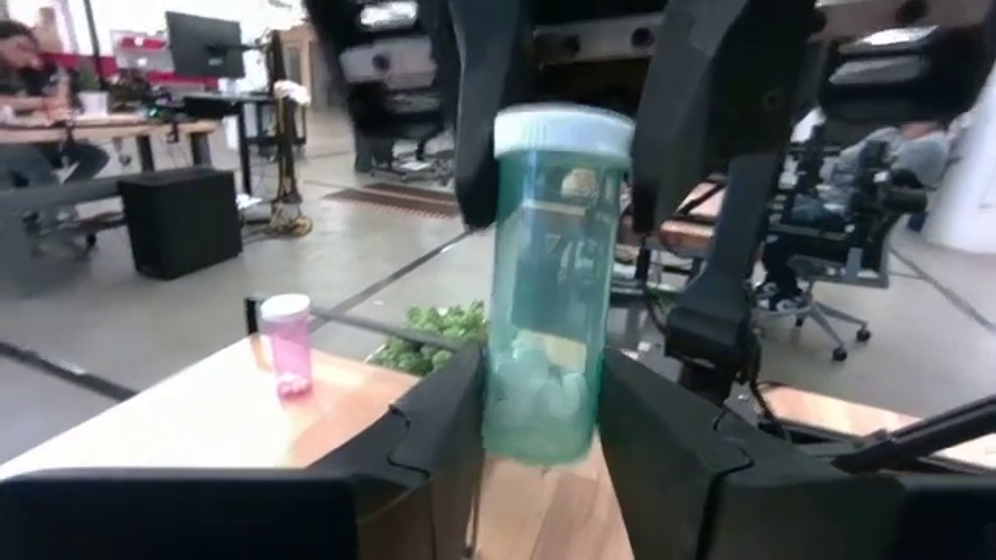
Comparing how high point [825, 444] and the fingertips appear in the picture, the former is lower.
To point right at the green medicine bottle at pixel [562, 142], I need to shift 1 millimetre to the right and 48 millimetres up.
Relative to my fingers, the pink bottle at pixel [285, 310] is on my left.
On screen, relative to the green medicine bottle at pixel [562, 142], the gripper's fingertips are lower.
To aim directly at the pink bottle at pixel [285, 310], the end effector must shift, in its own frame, down.
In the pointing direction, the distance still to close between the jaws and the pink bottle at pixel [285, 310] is 188 millimetres.
